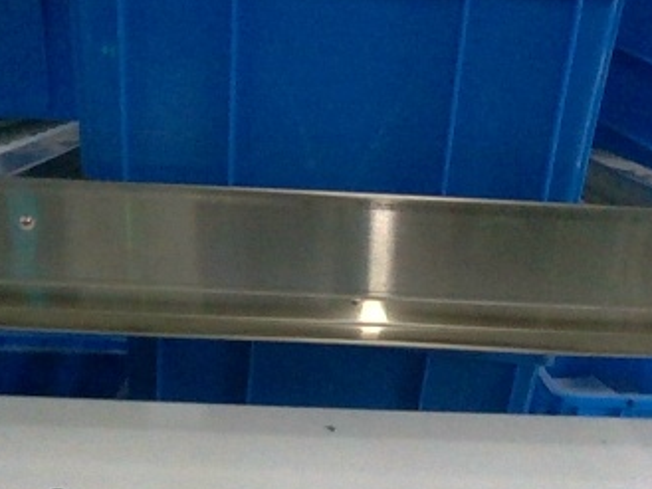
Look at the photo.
[INFO] point <304, 147> distance to camera: 51.5 centimetres
[INFO] point <109, 48> depth (from camera): 49.0 centimetres
[INFO] point <151, 141> z-depth: 50.8 centimetres
[INFO] point <165, 472> z-depth: 51.3 centimetres
